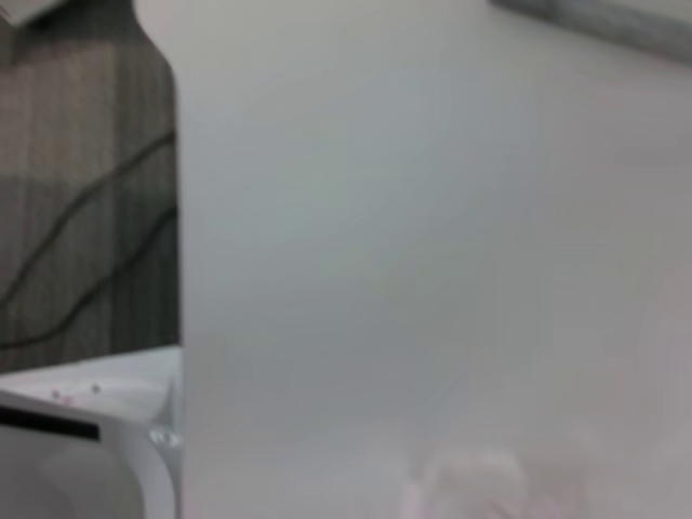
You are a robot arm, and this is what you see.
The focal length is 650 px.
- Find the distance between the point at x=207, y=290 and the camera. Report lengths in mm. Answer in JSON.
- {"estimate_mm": 305}
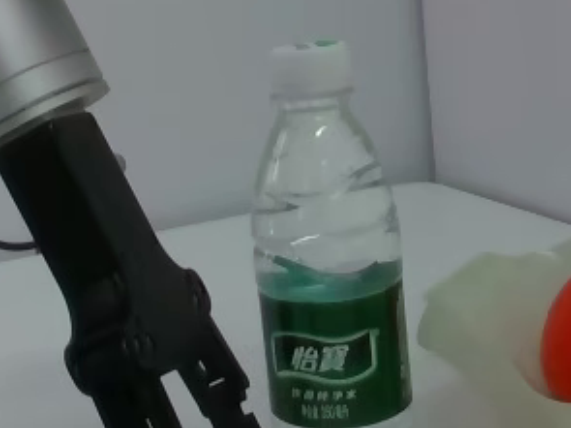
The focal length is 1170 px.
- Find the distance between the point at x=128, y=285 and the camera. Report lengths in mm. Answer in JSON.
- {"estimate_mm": 386}
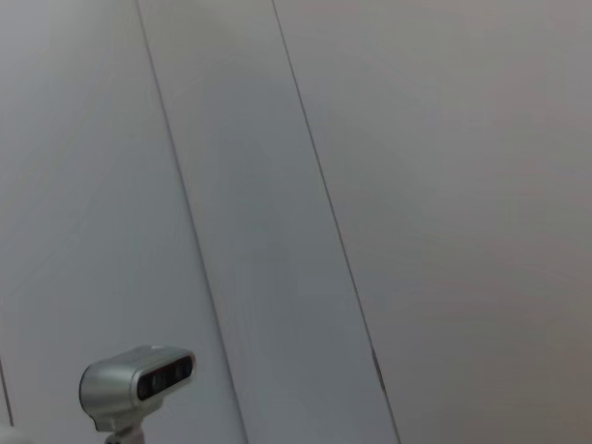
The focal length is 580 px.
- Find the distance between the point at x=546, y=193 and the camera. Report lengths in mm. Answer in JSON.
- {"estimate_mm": 506}
